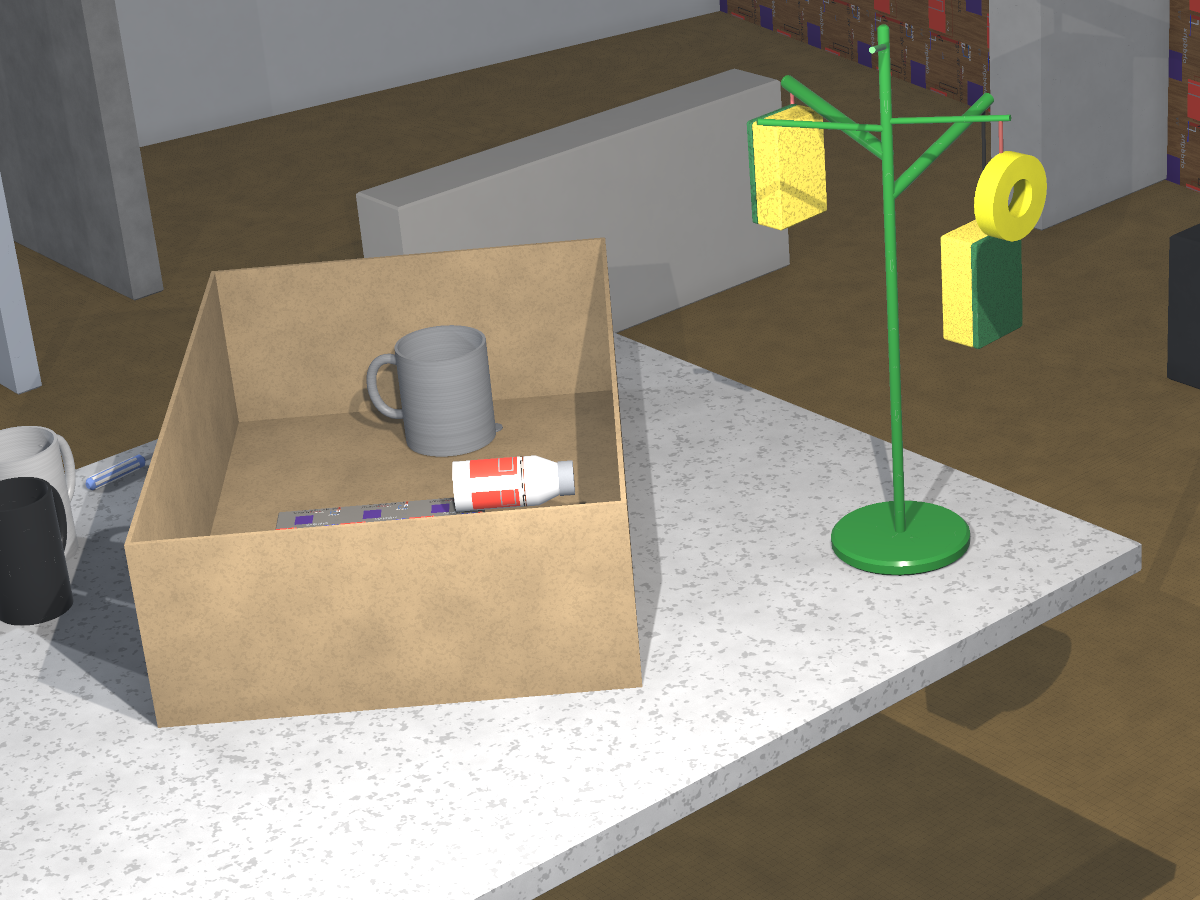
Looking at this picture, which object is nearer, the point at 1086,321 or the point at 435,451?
the point at 435,451

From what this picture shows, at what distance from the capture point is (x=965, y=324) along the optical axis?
2.162 m

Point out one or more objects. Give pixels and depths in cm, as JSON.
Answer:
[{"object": "bottle", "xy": [510, 482], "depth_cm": 212.1}, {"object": "sponge", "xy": [980, 286], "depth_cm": 214.1}]

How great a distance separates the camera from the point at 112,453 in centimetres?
408.5

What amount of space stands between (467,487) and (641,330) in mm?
2272

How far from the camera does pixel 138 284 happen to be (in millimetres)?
4699

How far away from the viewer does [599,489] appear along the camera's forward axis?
2365 mm

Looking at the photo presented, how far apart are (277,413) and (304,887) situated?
0.845 meters

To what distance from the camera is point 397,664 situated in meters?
2.020

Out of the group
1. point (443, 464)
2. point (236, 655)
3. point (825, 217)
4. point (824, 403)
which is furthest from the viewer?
point (825, 217)

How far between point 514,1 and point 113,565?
3.787 meters

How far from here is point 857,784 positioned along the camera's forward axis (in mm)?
3026

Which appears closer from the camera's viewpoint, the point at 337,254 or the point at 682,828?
the point at 682,828

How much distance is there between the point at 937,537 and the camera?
2.198 m

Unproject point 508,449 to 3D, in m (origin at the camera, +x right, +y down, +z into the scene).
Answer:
(-0.091, -0.001, 2.463)

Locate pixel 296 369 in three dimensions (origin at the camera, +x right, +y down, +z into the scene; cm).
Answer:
(-31.2, -8.3, 255.3)

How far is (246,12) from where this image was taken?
5.584 meters

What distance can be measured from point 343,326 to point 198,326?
19.8 centimetres
